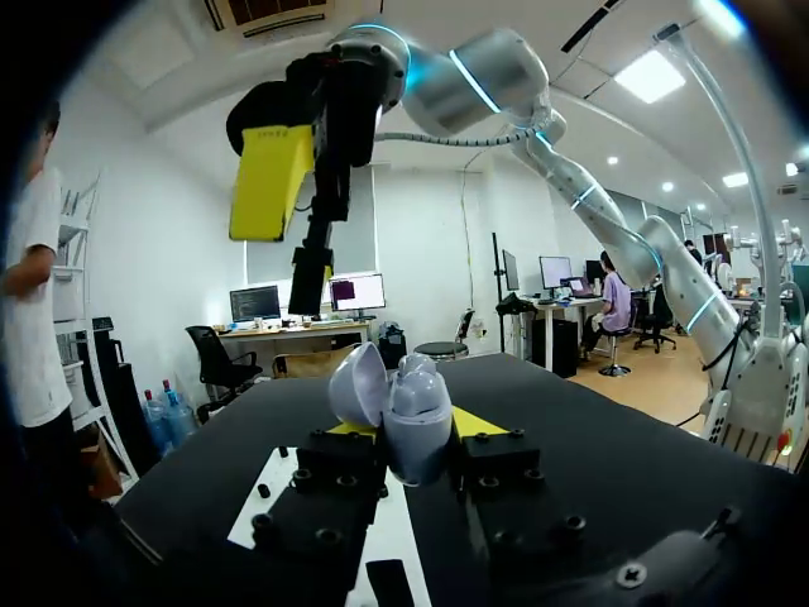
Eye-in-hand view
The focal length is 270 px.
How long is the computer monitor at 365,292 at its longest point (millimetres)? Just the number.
531
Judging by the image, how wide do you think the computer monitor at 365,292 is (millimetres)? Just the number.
317
